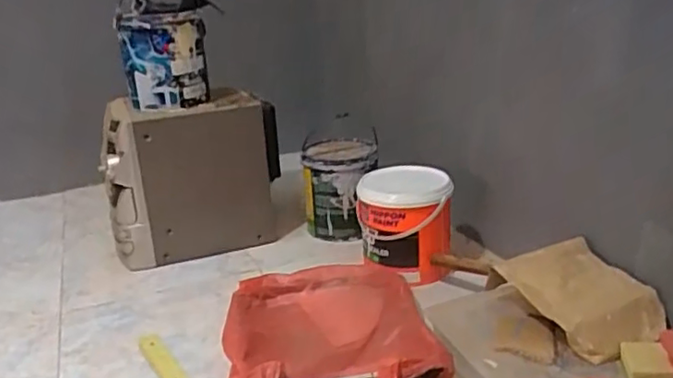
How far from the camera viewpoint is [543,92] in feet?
3.477

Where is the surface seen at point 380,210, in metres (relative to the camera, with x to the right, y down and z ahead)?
(0.083, 0.041, 1.174)

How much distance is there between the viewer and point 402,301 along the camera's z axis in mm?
1072

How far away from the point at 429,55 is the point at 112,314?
0.782m

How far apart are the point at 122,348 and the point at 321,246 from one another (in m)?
0.537

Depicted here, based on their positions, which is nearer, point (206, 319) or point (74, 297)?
point (206, 319)

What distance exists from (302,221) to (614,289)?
2.463ft

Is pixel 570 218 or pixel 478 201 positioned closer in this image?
pixel 570 218

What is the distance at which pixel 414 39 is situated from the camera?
3.824ft

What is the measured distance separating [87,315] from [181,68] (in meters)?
0.568

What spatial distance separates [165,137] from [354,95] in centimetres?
42.4

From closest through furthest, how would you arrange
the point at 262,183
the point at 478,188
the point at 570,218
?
1. the point at 570,218
2. the point at 478,188
3. the point at 262,183

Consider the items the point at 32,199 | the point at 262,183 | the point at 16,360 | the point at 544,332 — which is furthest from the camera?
the point at 32,199

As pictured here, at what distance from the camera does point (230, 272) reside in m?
1.336

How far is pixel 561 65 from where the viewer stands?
980 mm

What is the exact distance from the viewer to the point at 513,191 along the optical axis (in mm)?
1256

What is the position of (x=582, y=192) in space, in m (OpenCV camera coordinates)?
(0.458, 0.006, 1.154)

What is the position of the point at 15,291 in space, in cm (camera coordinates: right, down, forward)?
(-68.5, 21.9, 132.1)

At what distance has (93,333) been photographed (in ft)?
3.696

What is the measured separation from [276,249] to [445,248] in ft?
1.502

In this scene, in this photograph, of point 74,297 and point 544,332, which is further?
point 74,297

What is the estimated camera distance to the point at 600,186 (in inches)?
44.48

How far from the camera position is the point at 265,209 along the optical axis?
1.455m
